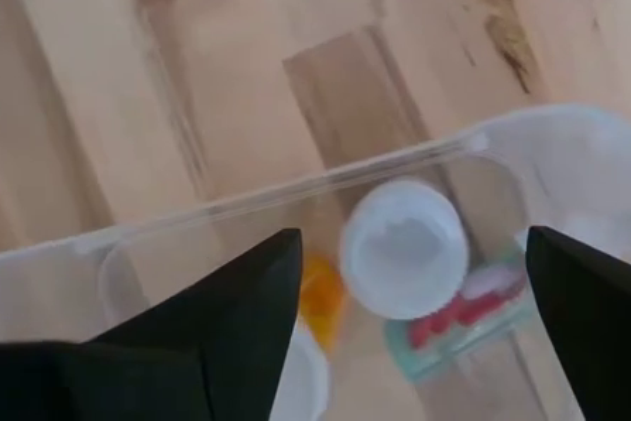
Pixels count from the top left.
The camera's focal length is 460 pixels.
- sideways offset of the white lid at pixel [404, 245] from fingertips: Left 5 millimeters.
